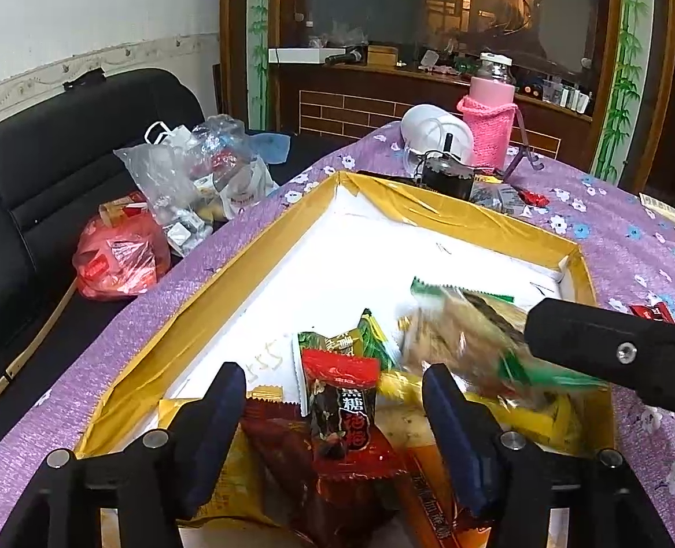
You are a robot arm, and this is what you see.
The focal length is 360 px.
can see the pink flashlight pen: no
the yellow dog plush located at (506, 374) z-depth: no yellow dog plush visible
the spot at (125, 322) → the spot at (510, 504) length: 9.5 inches
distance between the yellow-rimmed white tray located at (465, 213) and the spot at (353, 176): 4.1 inches
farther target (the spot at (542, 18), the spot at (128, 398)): the spot at (542, 18)
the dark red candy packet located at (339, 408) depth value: 5.6 inches
